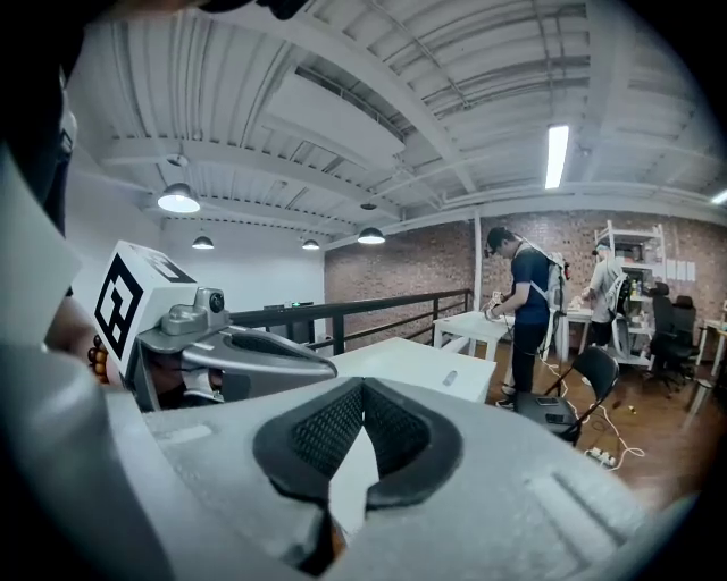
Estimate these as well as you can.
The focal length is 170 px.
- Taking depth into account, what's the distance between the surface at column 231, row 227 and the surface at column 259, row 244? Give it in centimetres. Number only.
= 111.7
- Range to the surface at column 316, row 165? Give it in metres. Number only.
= 2.478
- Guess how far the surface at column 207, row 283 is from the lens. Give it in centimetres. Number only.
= 433.3
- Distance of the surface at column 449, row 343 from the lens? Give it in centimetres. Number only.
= 248.5
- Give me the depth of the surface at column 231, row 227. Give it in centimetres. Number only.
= 461.7
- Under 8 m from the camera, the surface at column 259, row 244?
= Yes.
